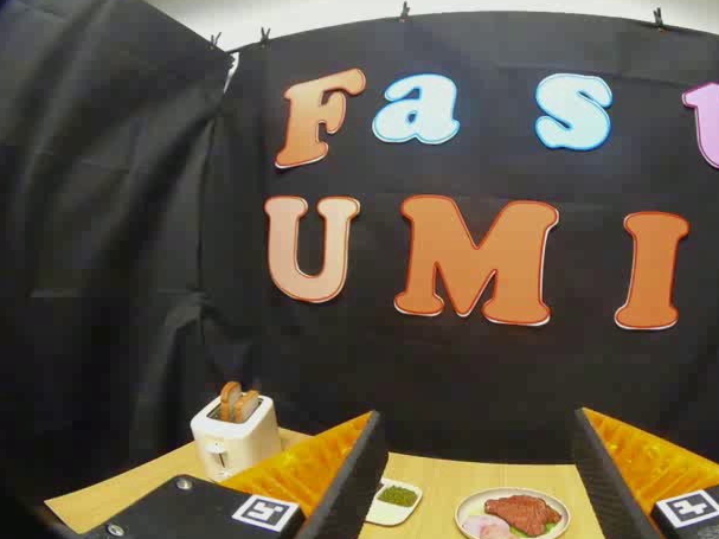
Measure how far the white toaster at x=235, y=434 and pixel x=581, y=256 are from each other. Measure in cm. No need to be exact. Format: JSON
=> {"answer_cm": 82}
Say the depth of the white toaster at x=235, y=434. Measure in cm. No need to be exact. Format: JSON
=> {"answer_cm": 60}
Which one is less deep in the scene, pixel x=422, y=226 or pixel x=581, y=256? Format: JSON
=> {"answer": "pixel x=581, y=256"}
